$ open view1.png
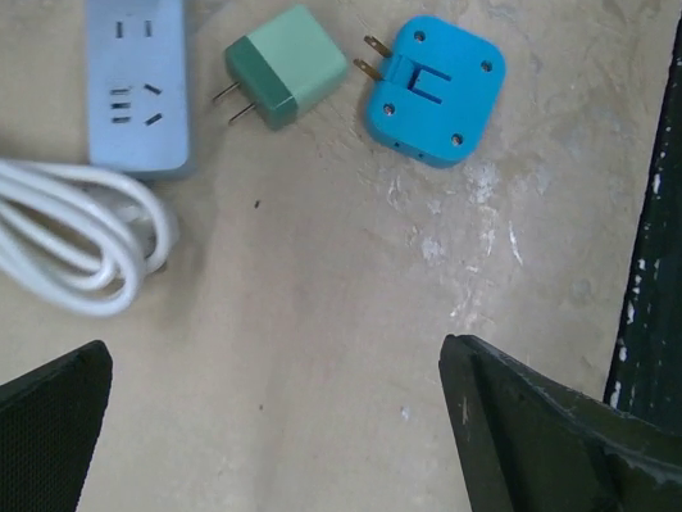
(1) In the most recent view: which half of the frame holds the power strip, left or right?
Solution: left
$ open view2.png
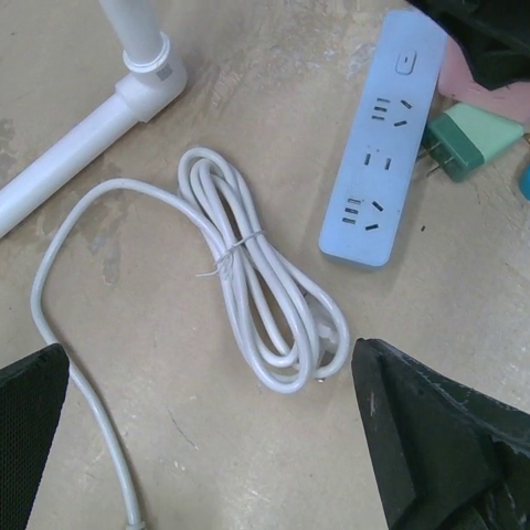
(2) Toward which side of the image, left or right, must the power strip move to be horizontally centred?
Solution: left
